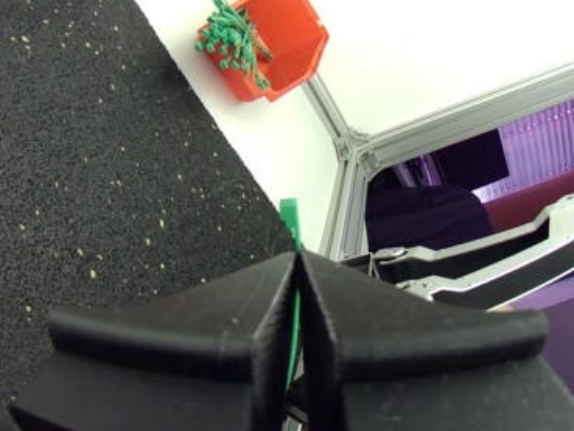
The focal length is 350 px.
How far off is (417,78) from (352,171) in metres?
0.254

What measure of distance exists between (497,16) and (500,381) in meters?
0.776

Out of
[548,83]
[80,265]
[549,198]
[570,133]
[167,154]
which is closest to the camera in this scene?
[80,265]

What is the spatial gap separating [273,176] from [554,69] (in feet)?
2.176

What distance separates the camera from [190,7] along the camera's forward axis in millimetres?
448

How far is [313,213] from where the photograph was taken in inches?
24.21

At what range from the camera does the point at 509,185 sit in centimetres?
257.7

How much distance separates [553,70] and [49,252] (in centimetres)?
90.0

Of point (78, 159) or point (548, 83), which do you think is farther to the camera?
point (548, 83)

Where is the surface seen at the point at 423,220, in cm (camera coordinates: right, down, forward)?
(42.9, 2.3, 105.4)

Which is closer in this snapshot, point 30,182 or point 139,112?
point 30,182

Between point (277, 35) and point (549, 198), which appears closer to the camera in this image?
point (277, 35)

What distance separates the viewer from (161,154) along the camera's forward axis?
339mm

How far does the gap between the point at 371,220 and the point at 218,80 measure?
783 mm

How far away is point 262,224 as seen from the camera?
1.503ft

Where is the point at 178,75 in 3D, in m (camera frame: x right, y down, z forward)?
(-0.132, -0.164, 0.384)

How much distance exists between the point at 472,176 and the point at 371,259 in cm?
166.5

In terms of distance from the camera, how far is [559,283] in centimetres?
296.6

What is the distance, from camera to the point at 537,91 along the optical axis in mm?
600

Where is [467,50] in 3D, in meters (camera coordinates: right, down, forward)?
(0.384, -0.337, 0.616)

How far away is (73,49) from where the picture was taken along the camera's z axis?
0.848 feet

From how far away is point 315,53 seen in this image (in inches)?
19.82

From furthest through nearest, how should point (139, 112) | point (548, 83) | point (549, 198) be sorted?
1. point (549, 198)
2. point (548, 83)
3. point (139, 112)
